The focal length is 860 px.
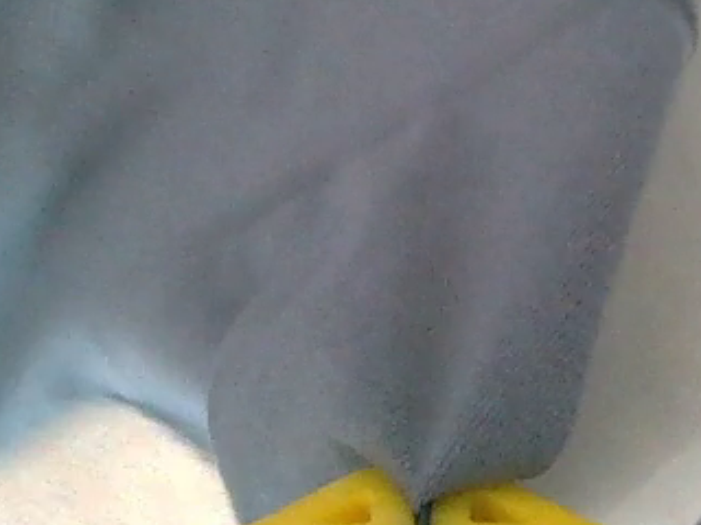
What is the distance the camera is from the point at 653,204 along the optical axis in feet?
0.695

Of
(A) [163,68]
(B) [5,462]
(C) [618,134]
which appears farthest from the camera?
(B) [5,462]

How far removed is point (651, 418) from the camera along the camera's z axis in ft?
0.710

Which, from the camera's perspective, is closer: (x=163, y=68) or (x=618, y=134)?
(x=618, y=134)

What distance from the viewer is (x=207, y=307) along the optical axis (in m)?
0.271

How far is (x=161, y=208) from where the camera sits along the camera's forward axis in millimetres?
282

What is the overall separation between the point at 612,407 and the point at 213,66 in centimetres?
15.8

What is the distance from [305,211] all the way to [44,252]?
10.6cm

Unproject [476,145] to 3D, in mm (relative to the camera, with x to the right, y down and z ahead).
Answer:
(33, -31, 222)

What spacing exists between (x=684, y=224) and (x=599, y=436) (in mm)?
59

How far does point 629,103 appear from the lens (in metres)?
0.208

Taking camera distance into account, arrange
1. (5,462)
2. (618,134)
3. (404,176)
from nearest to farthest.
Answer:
(618,134), (404,176), (5,462)

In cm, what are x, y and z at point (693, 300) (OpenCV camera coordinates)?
(8.5, 0.9, 20.9)

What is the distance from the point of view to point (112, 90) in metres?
0.289

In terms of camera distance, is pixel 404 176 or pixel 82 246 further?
pixel 82 246

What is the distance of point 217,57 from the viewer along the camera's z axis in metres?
0.271

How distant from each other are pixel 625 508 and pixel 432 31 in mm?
138

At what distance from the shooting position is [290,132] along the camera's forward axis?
260 mm

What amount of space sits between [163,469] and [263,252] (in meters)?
0.082

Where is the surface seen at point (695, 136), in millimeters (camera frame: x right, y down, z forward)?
(85, -31, 206)

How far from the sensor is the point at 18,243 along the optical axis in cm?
31.0

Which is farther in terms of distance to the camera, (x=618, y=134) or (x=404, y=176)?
(x=404, y=176)

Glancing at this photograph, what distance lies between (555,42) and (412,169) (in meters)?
0.051
